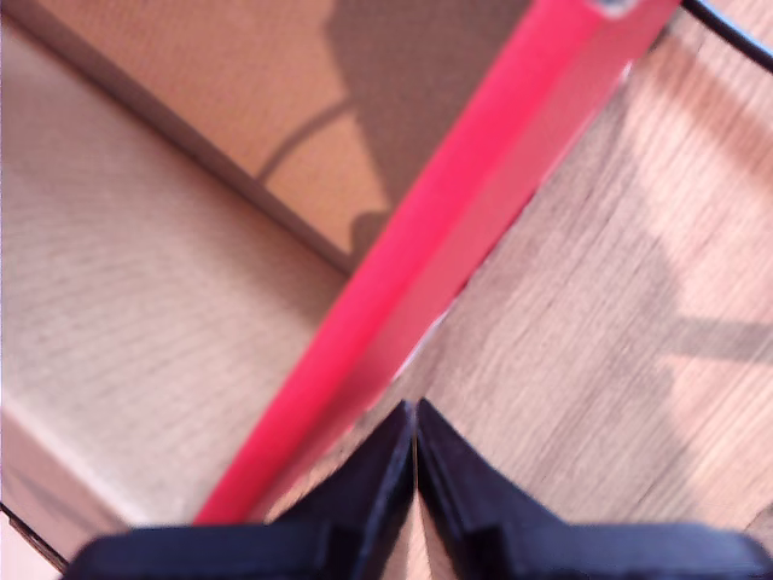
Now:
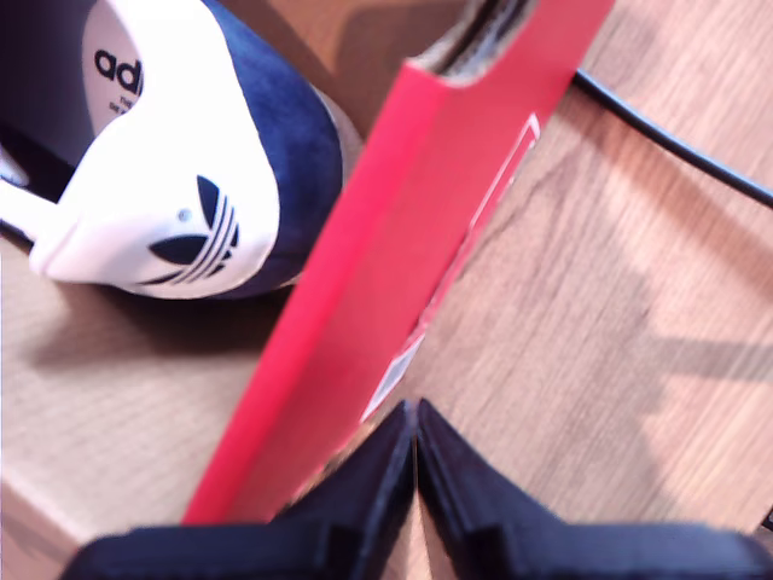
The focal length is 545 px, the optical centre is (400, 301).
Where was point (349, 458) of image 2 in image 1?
on the gripper
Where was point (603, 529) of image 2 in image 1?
on the gripper
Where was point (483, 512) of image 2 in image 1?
on the gripper
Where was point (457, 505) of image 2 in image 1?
on the gripper
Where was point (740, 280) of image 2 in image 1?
out of view
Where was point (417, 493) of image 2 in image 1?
on the gripper
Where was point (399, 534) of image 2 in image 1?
on the gripper
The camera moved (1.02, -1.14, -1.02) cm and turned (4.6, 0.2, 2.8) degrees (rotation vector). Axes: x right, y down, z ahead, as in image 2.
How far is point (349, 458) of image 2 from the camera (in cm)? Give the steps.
Same point in image 1: it moves with the camera, so can't triangulate
Depth by eye ~ 10.1 cm
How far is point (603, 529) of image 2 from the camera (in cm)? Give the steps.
Same point in image 1: it moves with the camera, so can't triangulate
Depth by eye ~ 5.6 cm
